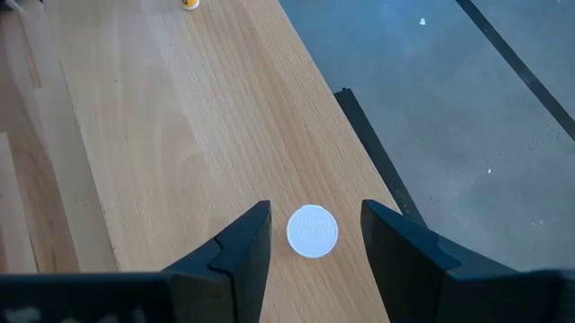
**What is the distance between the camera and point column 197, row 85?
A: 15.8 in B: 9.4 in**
B

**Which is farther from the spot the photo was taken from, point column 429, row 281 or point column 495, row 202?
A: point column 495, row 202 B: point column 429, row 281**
A

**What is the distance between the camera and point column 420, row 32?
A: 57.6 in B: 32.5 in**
A

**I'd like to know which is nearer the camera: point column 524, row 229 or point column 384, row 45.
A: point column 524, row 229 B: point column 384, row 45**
A

